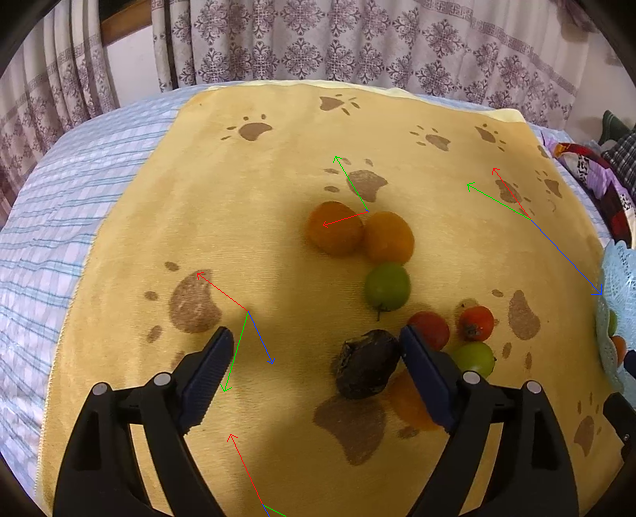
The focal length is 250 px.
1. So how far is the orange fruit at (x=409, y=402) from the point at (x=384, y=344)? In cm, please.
I'd say 3.5 cm.
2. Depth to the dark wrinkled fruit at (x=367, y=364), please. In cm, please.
The depth is 10.6 cm.
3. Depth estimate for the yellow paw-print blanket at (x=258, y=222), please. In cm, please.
Estimated at 17.7 cm.
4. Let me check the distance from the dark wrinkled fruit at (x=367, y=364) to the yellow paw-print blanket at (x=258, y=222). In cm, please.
Somewhere around 12.4 cm.
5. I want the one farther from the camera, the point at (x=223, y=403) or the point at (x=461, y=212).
I'd go with the point at (x=461, y=212).
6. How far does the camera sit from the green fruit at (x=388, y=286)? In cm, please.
Close to 13.6 cm.
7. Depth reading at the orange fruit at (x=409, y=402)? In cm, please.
Estimated at 10.2 cm.
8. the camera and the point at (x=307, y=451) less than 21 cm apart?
yep
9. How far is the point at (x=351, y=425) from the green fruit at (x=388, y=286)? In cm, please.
It comes to 8.2 cm.
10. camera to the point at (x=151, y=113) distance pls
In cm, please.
Estimated at 30.2 cm.
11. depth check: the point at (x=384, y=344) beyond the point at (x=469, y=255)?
nope
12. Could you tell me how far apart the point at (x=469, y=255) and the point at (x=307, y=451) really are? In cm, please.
About 18.3 cm apart.
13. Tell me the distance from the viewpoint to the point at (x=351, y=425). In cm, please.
Maybe 11.2 cm.
